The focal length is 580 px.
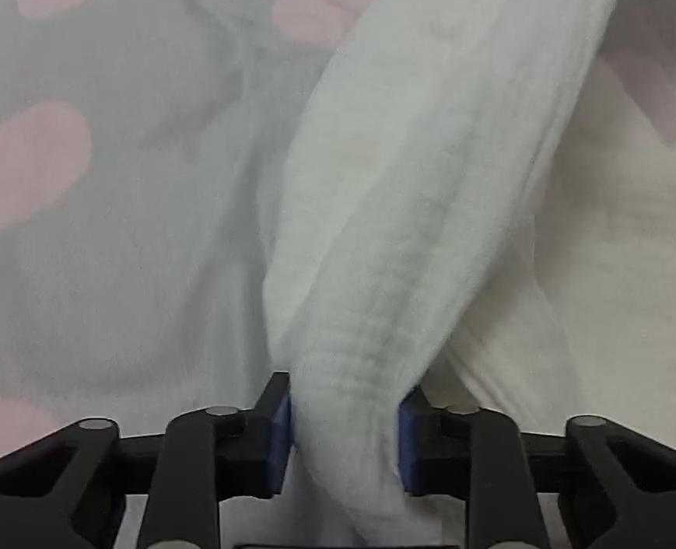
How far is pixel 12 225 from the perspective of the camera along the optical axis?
0.210 m

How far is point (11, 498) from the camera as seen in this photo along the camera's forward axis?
0.218 feet

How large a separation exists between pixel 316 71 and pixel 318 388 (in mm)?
173

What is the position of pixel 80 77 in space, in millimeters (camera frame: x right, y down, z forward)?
(-126, -95, 253)

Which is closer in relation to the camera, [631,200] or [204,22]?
[631,200]

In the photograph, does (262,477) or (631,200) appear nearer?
(262,477)

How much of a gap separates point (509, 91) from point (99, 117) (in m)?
0.186

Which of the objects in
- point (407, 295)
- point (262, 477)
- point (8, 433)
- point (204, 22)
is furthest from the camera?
point (204, 22)

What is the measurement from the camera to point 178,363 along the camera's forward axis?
18.3 centimetres

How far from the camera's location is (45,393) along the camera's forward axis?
6.90 inches

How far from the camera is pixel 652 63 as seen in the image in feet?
0.895

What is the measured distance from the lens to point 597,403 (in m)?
0.168

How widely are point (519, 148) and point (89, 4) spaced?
0.874 feet

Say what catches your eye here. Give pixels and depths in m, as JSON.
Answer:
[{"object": "dotted bed", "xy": [47, 56], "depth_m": 0.261}, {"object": "white garment", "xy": [465, 119], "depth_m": 0.132}]

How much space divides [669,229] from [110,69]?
0.852ft

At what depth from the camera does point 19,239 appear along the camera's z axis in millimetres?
206

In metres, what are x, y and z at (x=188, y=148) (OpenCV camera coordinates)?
(-0.062, -0.051, 0.232)

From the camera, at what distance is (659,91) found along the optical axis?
26.2 cm
